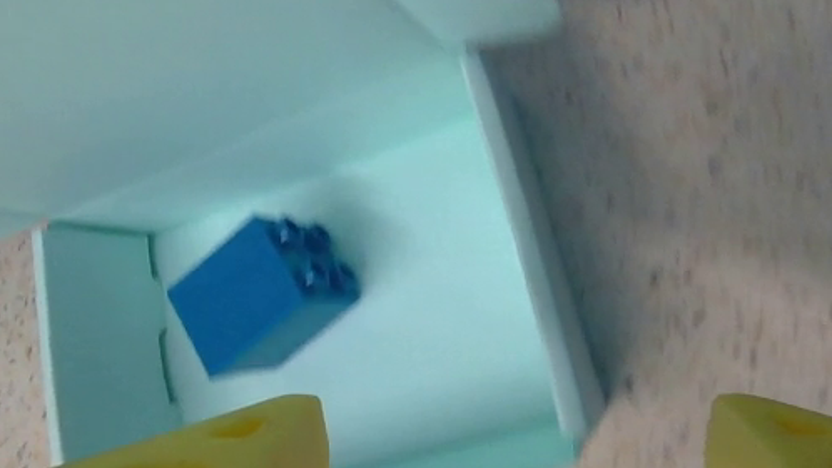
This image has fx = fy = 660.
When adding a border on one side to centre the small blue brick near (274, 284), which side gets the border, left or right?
left
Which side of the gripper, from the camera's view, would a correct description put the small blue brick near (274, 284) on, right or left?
left
